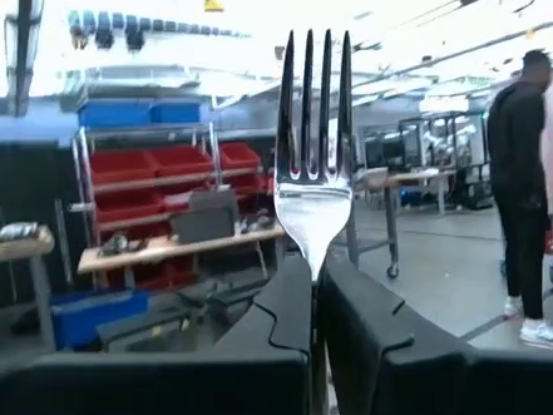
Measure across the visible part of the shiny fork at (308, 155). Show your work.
Physical span ≈ 2.2 cm
Opposite edges: (275, 156), (351, 155)
Span in the image = sqrt((351 - 275)^2 + (156 - 155)^2) = 76 px
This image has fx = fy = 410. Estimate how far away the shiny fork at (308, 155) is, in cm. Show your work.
Distance from the camera = focal length * physical span / span in the image = 410 * 2.2 / 76 = 11.9 cm
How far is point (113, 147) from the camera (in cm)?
381.1
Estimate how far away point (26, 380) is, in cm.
3.4
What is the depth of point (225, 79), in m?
4.919
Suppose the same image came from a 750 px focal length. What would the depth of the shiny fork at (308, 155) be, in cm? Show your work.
Distance from the camera = focal length * physical span / span in the image = 750 * 2.2 / 76 = 21.7 cm
